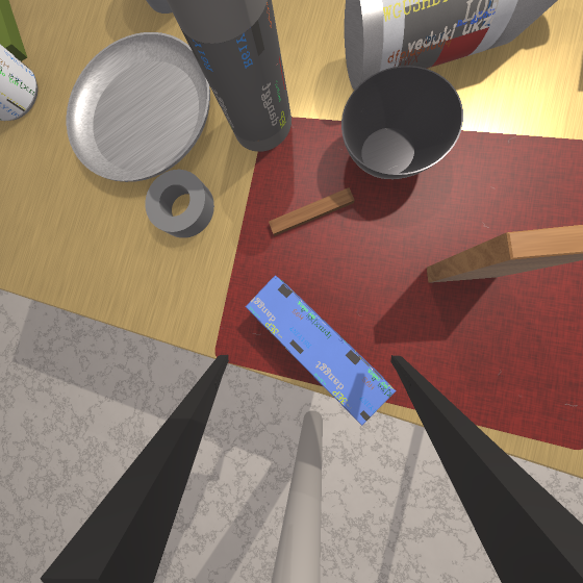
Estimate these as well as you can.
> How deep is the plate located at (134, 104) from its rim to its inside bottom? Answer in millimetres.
13 mm
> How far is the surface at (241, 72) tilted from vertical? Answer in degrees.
0 deg
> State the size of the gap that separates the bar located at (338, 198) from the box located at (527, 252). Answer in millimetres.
88 mm
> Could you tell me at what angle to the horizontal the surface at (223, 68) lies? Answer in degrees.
90 deg
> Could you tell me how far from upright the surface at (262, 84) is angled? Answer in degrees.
0 deg
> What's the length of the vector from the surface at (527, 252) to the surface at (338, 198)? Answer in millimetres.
144 mm
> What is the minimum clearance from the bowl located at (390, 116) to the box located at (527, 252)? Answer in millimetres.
69 mm
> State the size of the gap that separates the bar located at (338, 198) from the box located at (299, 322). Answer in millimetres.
45 mm
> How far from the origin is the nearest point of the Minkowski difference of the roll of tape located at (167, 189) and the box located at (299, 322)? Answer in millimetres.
98 mm
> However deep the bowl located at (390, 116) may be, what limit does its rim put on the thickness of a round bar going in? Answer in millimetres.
88 mm
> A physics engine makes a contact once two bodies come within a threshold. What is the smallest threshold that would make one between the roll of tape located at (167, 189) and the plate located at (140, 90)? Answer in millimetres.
5 mm
